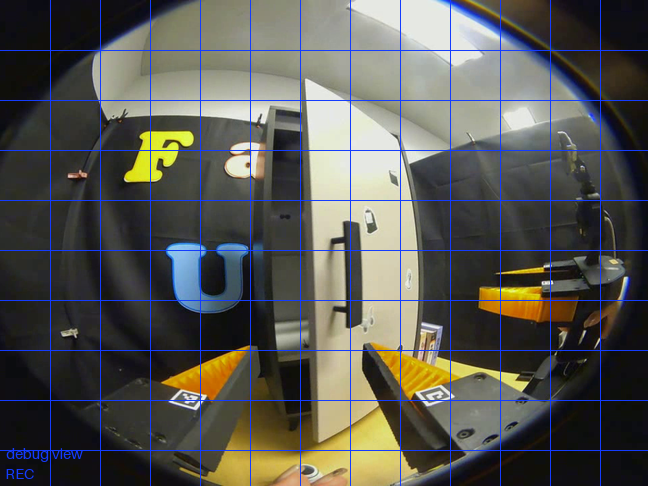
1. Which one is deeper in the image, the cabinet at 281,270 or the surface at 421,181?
The more distant is the surface at 421,181.
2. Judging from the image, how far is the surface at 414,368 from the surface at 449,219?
It comes to 139.7 cm.
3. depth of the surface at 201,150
75.9 cm.
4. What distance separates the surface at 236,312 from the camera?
72.9 cm.
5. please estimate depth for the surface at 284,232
69.7 cm from the camera.
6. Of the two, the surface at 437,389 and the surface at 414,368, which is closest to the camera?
That would be the surface at 437,389.
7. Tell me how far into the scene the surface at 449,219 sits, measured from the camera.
That's 123.7 cm.
